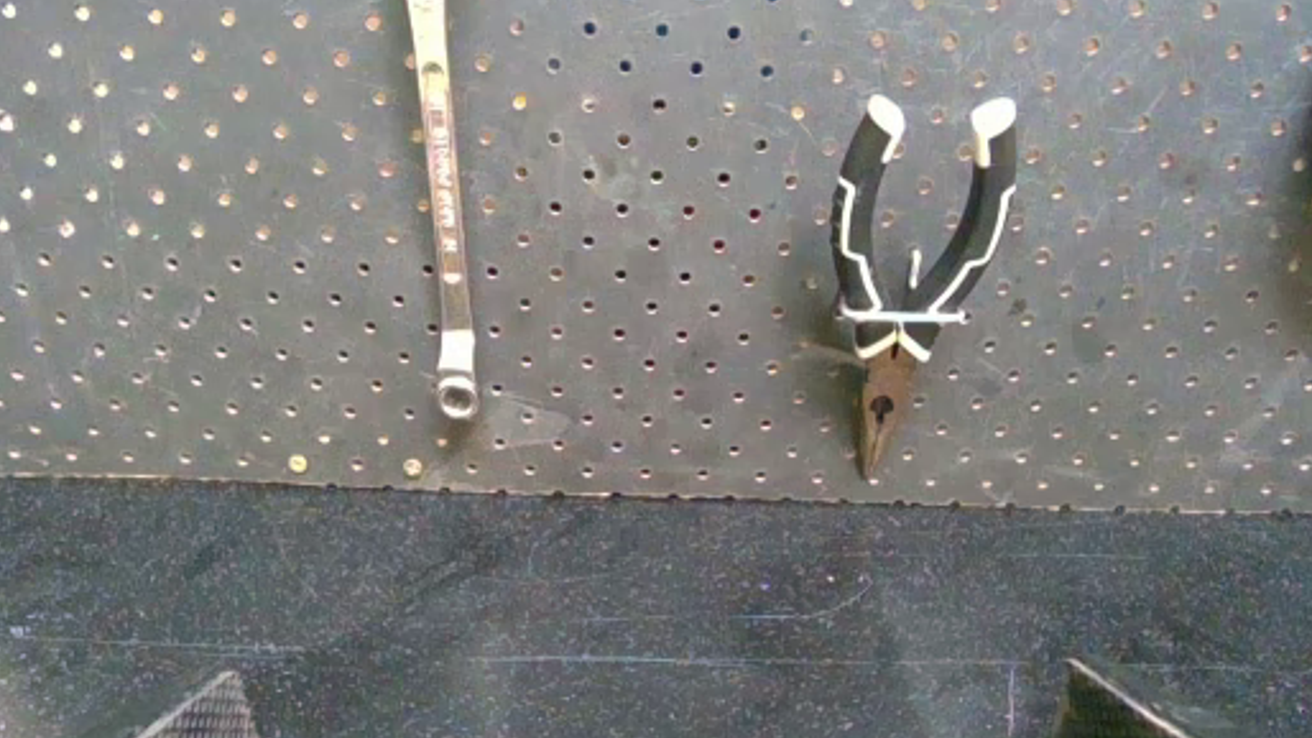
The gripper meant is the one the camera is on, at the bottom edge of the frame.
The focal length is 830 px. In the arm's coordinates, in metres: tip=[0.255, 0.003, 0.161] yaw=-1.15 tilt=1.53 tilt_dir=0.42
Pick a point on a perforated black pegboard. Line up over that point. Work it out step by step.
Perforated black pegboard: pixel (136, 254)
Where the gripper would land: below the image
Gap right in the image ≈ -0.214 m
Gap up in the image ≈ 0.241 m
Image right, in the arm's axes = (cos(yaw), sin(yaw)) = (cos(-1.15), sin(-1.15)) = (0.408, -0.913)
Image up, in the arm's axes = (-sin(yaw), cos(yaw)) = (0.913, 0.408)
Move = gap right × image right + gap up × image up = -0.214 × (0.408, -0.913) + 0.241 × (0.913, 0.408) = (0.133, 0.294) m
New position = tip + move = (0.255, 0.003) + (0.133, 0.294) = (0.388, 0.297) m
Distance to move = √(0.133² + 0.294²) = 0.323 m
Lined up to begin with (within 0.02 m)? 0.323 ≥ 0.02, so no
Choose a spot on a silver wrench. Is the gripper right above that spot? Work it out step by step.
Silver wrench: pixel (440, 180)
Where the gripper would land: below the image
Gap right in the image ≈ -0.087 m
Gap up in the image ≈ 0.242 m
Image right, in the arm's axes = (cos(yaw), sin(yaw)) = (cos(-1.15), sin(-1.15)) = (0.408, -0.913)
Image up, in the arm's axes = (-sin(yaw), cos(yaw)) = (0.913, 0.408)
Move = gap right × image right + gap up × image up = -0.087 × (0.408, -0.913) + 0.242 × (0.913, 0.408) = (0.185, 0.178) m
New position = tip + move = (0.255, 0.003) + (0.185, 0.178) = (0.440, 0.181) m
Distance to move = √(0.185² + 0.178²) = 0.257 m
Lined up (within 0.02 m)? 0.257 ≥ 0.02, so no
